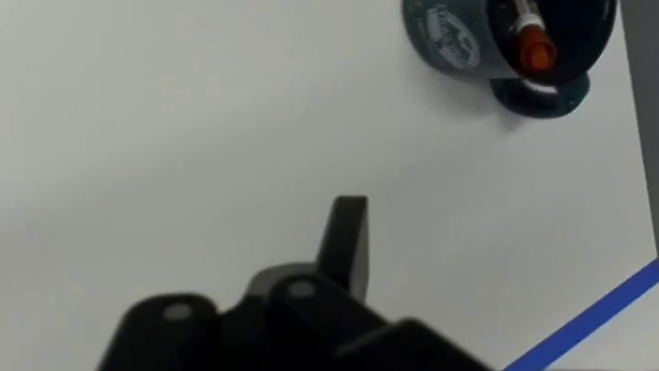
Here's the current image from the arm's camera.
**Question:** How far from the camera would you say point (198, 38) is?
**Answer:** approx. 378 mm

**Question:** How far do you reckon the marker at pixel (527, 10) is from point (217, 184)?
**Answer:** approx. 201 mm

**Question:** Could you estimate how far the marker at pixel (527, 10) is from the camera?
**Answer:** approx. 379 mm

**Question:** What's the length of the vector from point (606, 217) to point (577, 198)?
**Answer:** approx. 44 mm

